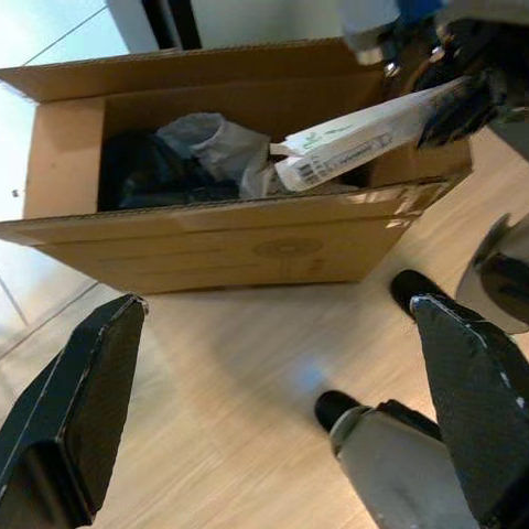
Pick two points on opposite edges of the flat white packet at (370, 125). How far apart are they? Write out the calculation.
Actual span ≈ 3.2 cm
Endpoints: (364, 109), (381, 155)
Span in the image = √((381 − 364)² + (155 − 109)²) = 49 px
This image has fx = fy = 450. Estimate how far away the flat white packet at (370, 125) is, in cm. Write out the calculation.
Distance from the camera = focal length × actual span / span in the image = 450 × 3.2 / 49 = 29.4 cm
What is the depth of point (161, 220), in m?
0.399
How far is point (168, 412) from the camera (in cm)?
71.9
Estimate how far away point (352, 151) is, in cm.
28.9
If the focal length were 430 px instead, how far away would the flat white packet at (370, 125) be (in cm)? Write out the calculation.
Distance from the camera = focal length × actual span / span in the image = 430 × 3.2 / 49 = 28.1 cm
